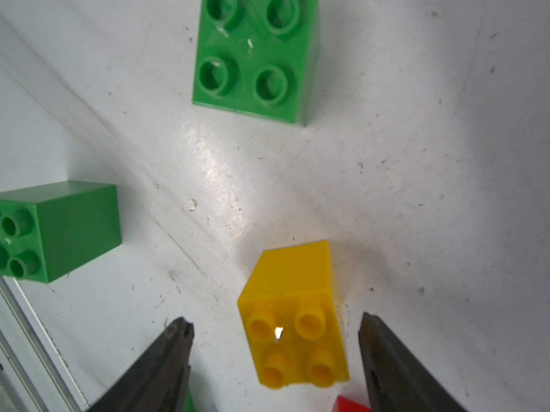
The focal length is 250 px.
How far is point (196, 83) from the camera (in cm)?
7.2
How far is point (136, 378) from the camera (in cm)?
6.7
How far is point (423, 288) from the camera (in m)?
0.108
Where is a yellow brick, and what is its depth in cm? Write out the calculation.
Position in the image: (294, 314)
Edge pixels: (243, 327), (336, 312)
Apparent size = sqrt((336 - 243)^2 + (327 - 312)^2) = 94 px
True size: about 3.0 cm
Depth = focal length * true size / apparent size = 250 * 3.0 / 94 = 8.0 cm
